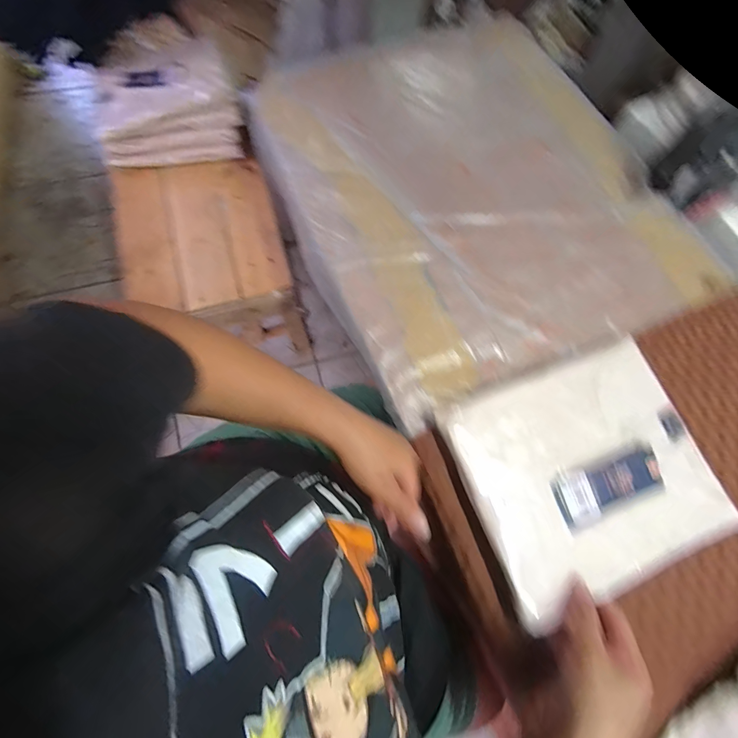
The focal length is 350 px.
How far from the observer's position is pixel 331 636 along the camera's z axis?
19.5 centimetres

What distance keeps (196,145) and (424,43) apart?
1.521ft

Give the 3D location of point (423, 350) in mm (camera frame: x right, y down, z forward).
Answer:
(65, -23, 406)

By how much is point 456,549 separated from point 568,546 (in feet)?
0.34

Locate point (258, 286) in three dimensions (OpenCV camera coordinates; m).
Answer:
(-0.206, -0.157, 0.652)

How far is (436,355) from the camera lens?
15.87 inches

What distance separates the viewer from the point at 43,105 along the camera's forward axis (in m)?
1.22

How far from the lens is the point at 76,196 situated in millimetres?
1233

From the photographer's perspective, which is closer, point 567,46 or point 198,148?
point 198,148

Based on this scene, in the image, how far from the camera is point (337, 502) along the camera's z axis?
0.33 meters

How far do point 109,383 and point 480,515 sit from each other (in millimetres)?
330

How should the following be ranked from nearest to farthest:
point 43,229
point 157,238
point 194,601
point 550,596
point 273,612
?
1. point 194,601
2. point 273,612
3. point 550,596
4. point 157,238
5. point 43,229

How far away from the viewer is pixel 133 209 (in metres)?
0.67

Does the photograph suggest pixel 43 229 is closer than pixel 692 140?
No

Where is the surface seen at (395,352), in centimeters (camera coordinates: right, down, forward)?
(3.1, -2.1, 40.2)

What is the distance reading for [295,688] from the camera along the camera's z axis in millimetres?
176

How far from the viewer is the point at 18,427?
219 millimetres

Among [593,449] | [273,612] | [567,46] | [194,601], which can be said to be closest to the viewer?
[194,601]

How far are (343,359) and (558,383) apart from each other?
78.9 cm

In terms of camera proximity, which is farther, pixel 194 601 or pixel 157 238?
pixel 157 238

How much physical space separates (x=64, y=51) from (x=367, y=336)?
87.2 centimetres

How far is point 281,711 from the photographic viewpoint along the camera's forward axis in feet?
0.55

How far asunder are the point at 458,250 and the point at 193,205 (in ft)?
1.75
